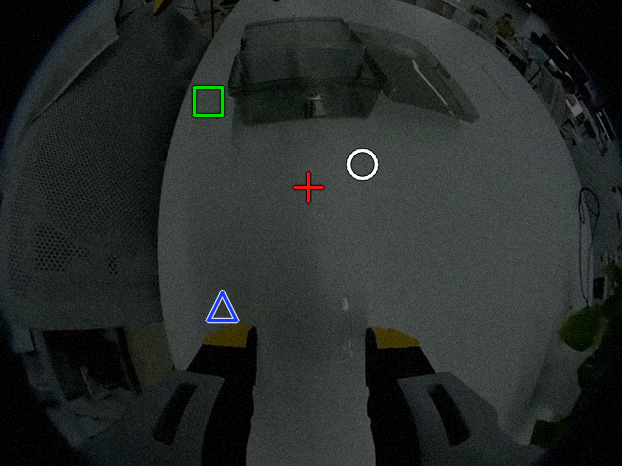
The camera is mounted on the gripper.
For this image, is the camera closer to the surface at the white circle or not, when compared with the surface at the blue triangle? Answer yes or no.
No
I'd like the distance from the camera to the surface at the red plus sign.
14.4 cm
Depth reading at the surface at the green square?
16.1 cm
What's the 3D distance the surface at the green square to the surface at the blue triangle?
20.0 cm
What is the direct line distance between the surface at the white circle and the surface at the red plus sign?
4.6 cm
